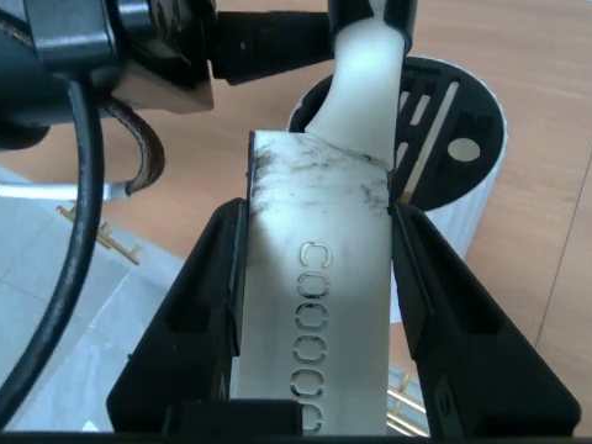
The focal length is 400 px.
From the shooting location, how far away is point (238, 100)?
0.67 metres

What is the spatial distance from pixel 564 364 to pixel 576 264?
0.11 metres

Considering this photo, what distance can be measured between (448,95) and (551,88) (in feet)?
1.20

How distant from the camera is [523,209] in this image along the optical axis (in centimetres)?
45.7

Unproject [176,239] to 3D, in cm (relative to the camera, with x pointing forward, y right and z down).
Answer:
(52.8, -15.9, 2.4)

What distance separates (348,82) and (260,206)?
2.06 inches

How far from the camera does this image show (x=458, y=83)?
0.942 ft

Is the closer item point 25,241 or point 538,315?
point 538,315

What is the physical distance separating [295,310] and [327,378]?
0.02m

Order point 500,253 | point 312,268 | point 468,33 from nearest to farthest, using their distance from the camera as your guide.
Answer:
point 312,268, point 500,253, point 468,33

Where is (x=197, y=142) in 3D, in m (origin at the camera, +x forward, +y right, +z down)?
(0.629, -0.156, -0.124)

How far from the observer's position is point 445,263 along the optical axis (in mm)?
103

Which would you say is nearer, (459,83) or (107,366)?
(459,83)

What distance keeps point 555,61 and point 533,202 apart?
25.3cm

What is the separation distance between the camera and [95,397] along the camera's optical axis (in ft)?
4.08

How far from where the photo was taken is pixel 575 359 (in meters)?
0.37

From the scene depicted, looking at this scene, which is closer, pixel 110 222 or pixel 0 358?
pixel 110 222

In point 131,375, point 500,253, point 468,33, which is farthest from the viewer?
point 468,33

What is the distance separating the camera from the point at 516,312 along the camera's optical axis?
1.301 feet

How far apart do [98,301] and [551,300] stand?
1315 millimetres

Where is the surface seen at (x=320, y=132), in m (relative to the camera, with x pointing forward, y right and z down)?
(0.134, 0.007, -0.030)

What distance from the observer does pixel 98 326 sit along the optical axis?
1362mm

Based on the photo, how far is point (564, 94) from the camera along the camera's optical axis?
21.12 inches
